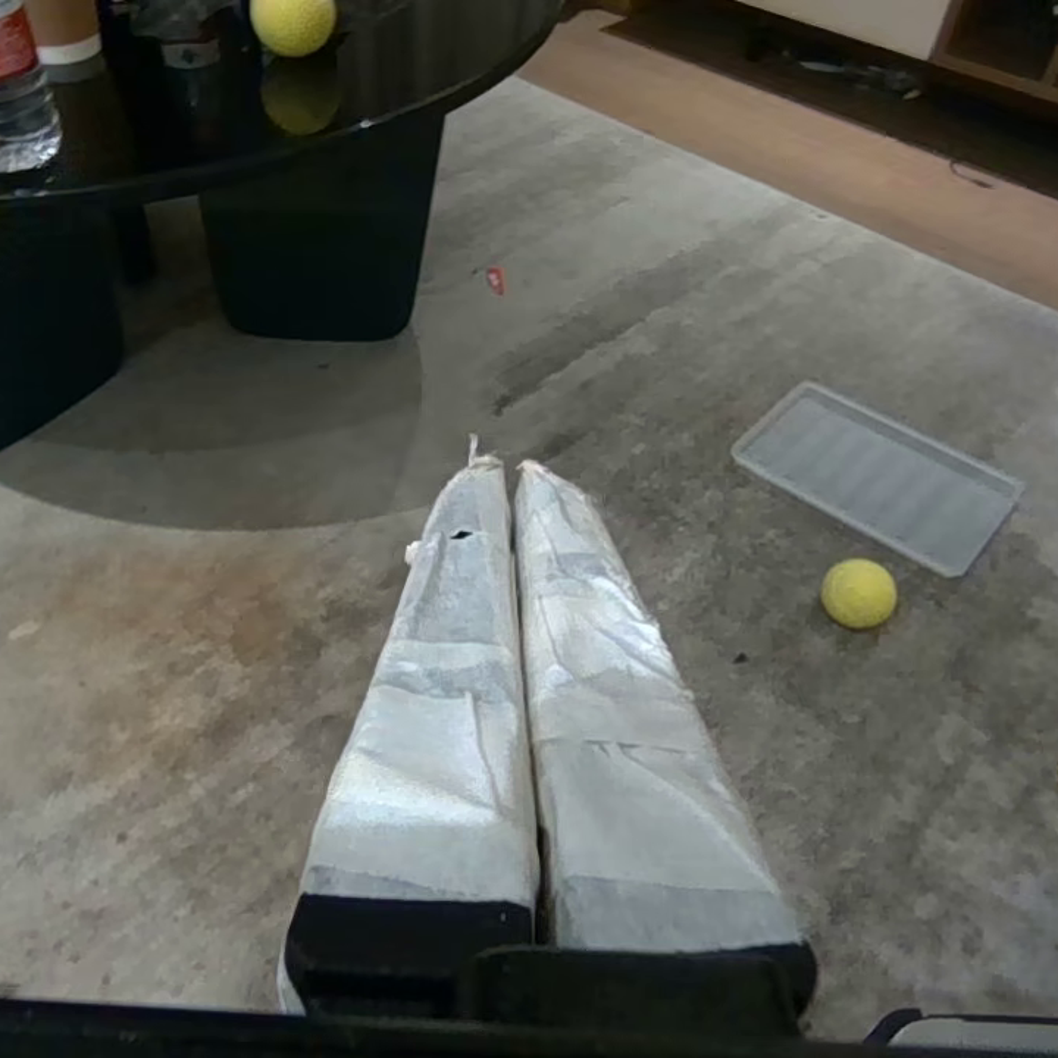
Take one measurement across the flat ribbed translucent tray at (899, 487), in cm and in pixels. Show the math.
True size ≈ 27.2 cm
Endpoints: (762, 419), (993, 534)
Apparent size = √((993 - 762)² + (534 - 419)²) = 258 px
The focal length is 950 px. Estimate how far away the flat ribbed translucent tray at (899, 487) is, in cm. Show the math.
Distance = focal length × true size / apparent size = 950 × 27.2 / 258 = 100.2 cm
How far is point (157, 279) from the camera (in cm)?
132.5
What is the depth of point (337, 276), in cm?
116.0
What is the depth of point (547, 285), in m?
1.316
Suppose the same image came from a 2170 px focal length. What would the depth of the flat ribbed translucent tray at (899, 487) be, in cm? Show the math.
Distance = focal length × true size / apparent size = 2170 × 27.2 / 258 = 228.8 cm
